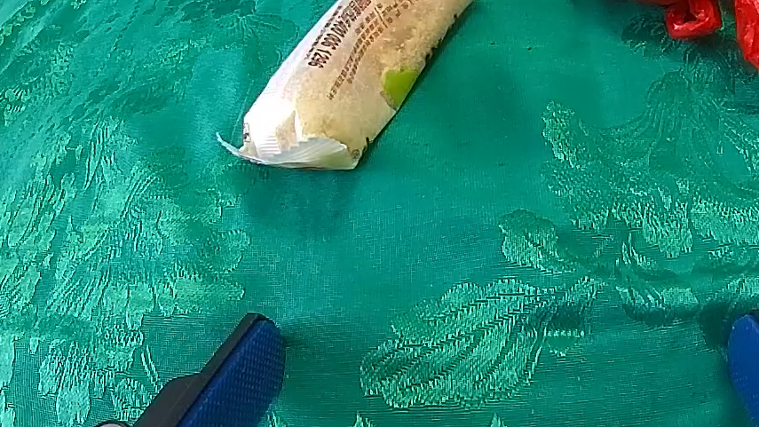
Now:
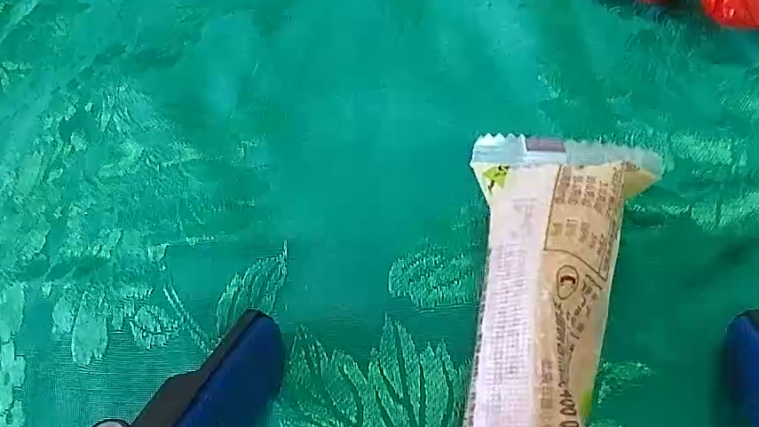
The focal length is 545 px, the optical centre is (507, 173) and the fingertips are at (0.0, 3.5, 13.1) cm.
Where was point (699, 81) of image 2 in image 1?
[730, 137]
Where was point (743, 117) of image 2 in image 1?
out of view
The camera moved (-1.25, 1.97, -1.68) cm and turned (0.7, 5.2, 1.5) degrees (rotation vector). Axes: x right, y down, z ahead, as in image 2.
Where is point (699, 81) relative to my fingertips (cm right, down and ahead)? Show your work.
Match in image 1: (730, 137)
Lens distortion: small
With the camera's turn undone = (730, 137) rotated by (-0.7, -5.2, -1.5) degrees = (673, 140)
Shift in y = 140 - 81 = 59 px
Pixels from centre = 140 - 173 = -33 px
Depth = (focal length * move down - pixels from centre * move ahead) / shift = (545 * 1.97 - (-33) * (-1.68)) / 59 = (1073.65 - 55.44) / 59 = 1018.21 / 59 = 17.3 cm
Right of the camera ≈ 6.5 cm
Down from the camera ≈ -3.1 cm
Offset = (right, down, depth) - fingertips = (6.5, -3.1, 17.3) - (0.0, 3.5, 13.1) = (6.5, -6.6, 4.2) cm
Is that point where the fingertips would close? no
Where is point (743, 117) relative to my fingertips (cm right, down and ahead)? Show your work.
Match in image 1: out of view, so can't triangulate
Depth by eye ≈ 15.5 cm
Right of the camera ≈ 7.2 cm
Down from the camera ≈ -1.7 cm
Offset = (right, down, depth) - fingertips = (7.2, -1.7, 15.5) - (0.0, 3.5, 13.1) = (7.2, -5.2, 2.4) cm
Is that point where the fingertips would close? no
